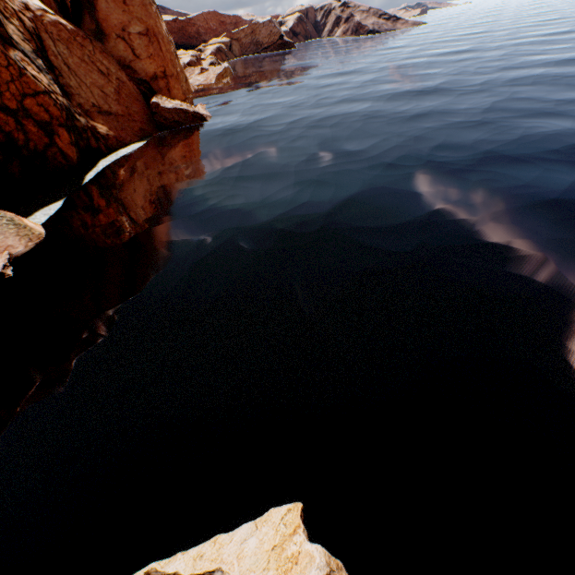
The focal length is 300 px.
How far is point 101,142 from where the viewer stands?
2497cm

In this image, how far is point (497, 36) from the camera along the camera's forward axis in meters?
56.9

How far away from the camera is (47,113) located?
68.3ft

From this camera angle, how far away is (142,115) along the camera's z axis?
29516 millimetres

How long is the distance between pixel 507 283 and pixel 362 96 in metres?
30.4

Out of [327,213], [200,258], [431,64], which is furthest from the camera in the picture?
[431,64]

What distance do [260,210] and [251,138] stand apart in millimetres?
13261

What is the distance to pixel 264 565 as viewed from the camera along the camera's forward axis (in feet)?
15.5

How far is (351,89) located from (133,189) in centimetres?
2925

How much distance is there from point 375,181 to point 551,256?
8728 millimetres

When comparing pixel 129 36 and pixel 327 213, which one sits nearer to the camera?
pixel 327 213

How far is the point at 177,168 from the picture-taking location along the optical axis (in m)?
21.5

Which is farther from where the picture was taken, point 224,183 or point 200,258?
point 224,183

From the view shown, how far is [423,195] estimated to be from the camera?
1441 centimetres

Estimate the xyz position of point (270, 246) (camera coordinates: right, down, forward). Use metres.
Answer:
(-0.70, -1.76, 12.59)

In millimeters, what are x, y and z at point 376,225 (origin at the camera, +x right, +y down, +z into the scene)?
(3870, -2727, 12893)

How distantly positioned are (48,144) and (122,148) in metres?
6.37

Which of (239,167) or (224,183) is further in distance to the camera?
(239,167)

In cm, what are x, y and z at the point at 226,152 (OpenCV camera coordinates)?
(-470, -1049, 2291)

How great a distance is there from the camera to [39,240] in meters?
15.5

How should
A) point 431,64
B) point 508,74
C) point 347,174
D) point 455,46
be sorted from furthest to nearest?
point 455,46, point 431,64, point 508,74, point 347,174

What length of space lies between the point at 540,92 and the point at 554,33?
43693 millimetres

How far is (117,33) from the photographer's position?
31.7 metres
